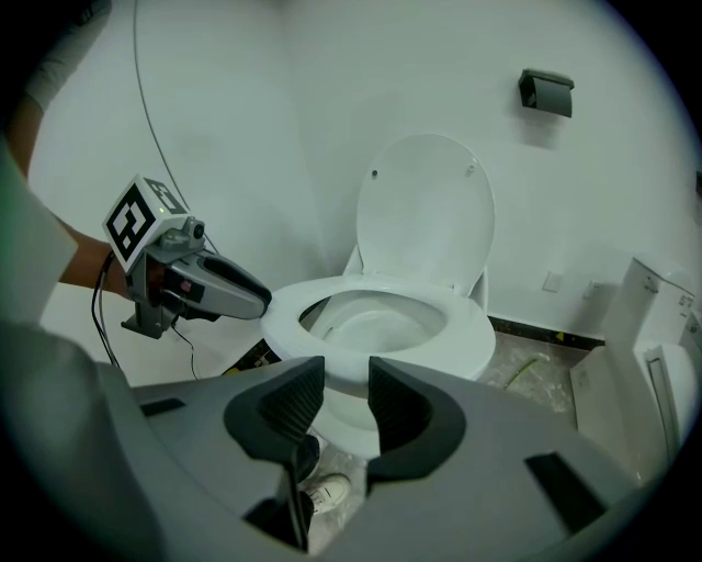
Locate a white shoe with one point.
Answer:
[326,490]

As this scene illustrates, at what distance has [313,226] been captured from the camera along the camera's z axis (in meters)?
0.997

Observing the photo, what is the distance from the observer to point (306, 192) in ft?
2.974

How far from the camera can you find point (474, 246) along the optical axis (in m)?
0.335

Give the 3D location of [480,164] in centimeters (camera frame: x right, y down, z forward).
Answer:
(29.0, -25.4, 26.3)

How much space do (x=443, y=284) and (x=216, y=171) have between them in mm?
931

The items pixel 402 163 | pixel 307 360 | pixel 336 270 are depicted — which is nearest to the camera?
pixel 307 360

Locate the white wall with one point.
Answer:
(270, 99)

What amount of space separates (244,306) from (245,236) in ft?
2.262

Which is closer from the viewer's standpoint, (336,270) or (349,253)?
(349,253)

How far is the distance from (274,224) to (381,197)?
59.7 cm

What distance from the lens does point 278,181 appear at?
0.746m

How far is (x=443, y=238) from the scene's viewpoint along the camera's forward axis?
38.3 centimetres

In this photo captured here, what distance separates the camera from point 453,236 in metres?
0.365

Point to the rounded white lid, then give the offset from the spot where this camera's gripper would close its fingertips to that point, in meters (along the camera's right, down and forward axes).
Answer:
(427, 210), offset (0.206, -0.230, 0.278)

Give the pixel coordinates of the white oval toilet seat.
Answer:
(470, 336)

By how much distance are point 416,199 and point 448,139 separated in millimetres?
168

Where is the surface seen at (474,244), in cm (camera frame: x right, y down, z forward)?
(29.6, -8.3, 33.4)

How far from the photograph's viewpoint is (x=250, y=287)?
187mm

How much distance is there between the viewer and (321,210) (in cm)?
94.3

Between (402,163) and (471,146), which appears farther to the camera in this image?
(471,146)
